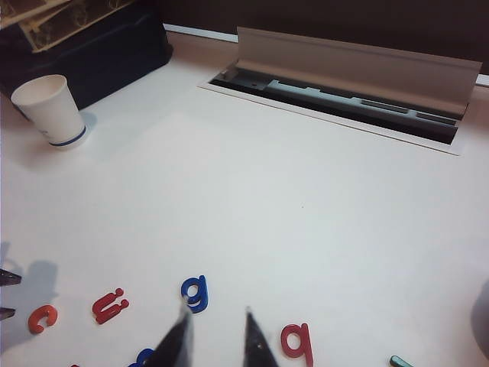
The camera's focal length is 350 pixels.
1. How far are the tips of the gripper jaws from the cup in centimeters? Roughly is fine. Don't use digits.
forty-four centimetres
